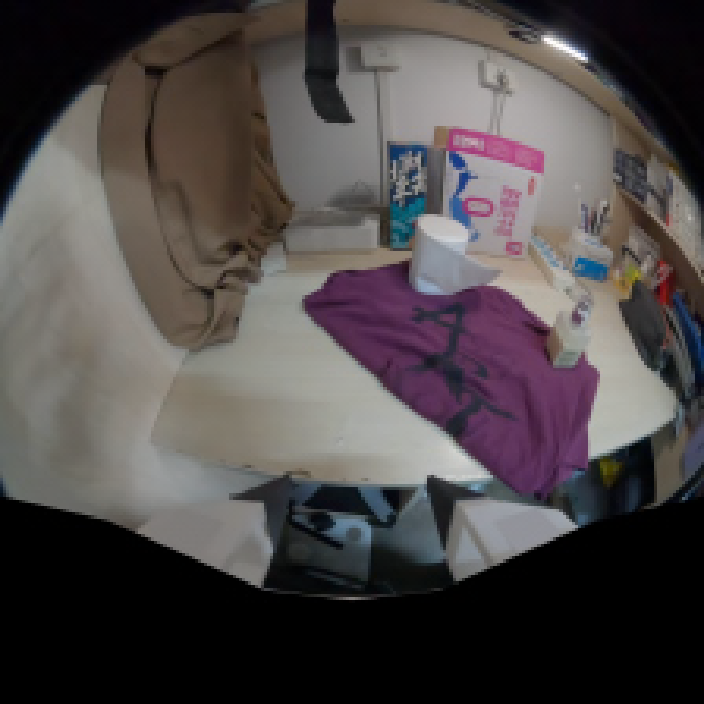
Question: depth of the desk at column 268, row 394
Answer: Approximately 0.328 m.

Question: Check whether the distance from the camera to the purple cloth at column 463, row 366 exceeds 0.6 m. Reply YES or NO.
Answer: NO.

Question: Which of these is closer to the viewer: the small bottle at column 570, row 334 or the smaller blue box at column 407, row 187?
Answer: The small bottle.

Question: The spot at column 504, row 284 is it farther from camera than the spot at column 466, row 473? Reply YES or NO.
Answer: YES.

Question: The spot at column 491, row 422 further away than the spot at column 473, row 215? Reply YES or NO.
Answer: NO.

Question: The spot at column 168, row 221 and the spot at column 441, row 139: which of them is farther from the lens?
Answer: The spot at column 441, row 139.

Question: For this image, determine the depth of the spot at column 356, row 347.
Answer: Approximately 0.363 m.

Question: dist the spot at column 441, row 139 to the desk at column 268, row 394?
Answer: Approximately 0.574 m.

